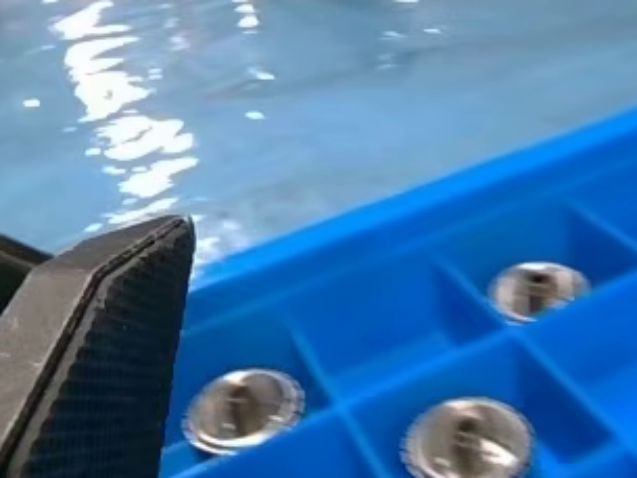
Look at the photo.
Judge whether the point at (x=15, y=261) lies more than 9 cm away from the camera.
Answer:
yes
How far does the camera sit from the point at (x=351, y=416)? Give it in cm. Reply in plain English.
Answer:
The depth is 22.0 cm.
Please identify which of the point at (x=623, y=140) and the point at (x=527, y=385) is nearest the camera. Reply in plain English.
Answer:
The nearer one is the point at (x=527, y=385).
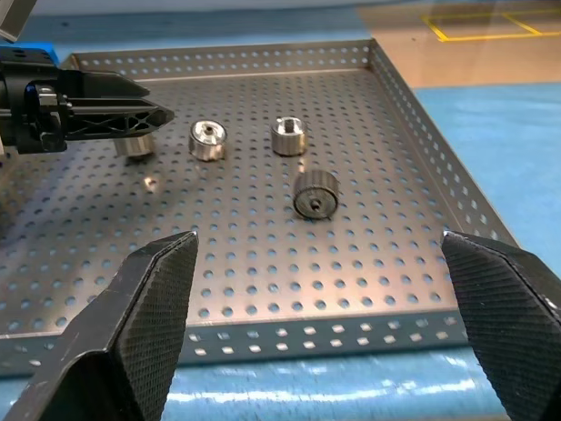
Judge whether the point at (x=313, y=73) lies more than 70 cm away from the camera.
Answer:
no
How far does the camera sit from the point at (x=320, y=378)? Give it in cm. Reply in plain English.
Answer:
The depth is 19.5 cm.
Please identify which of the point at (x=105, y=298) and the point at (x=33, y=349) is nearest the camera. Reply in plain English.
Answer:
The nearer one is the point at (x=105, y=298).
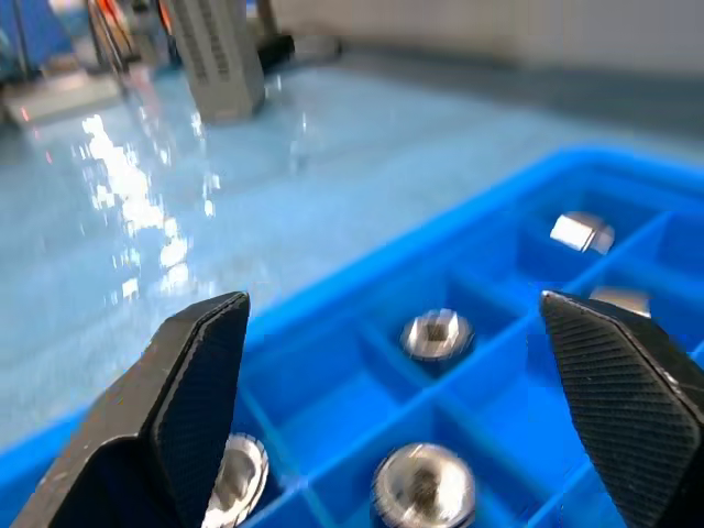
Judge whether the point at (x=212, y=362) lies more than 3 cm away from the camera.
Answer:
yes
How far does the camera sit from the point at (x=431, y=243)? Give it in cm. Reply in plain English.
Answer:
The depth is 19.3 cm.
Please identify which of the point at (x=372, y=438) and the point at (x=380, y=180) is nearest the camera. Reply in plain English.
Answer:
The nearer one is the point at (x=372, y=438).
